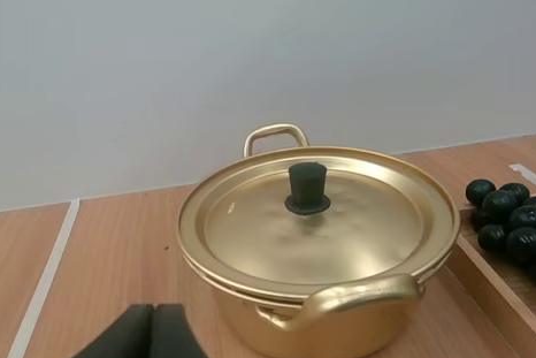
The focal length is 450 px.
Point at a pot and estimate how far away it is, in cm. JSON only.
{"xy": [338, 335], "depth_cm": 23.8}
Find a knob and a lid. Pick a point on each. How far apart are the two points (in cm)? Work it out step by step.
Knob: pixel (306, 189), depth ≈ 26.8 cm
Lid: pixel (355, 233), depth ≈ 25.5 cm
Gap across the image ≈ 3.6 cm
Depth gap = 26.8 − 25.5 = 1.3 cm
Total distance = √(gap across the image² + depth gap²) = √(3.6² + 1.3²) = 3.8 cm
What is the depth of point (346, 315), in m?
0.226
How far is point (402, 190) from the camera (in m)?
0.293
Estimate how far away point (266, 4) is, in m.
0.404
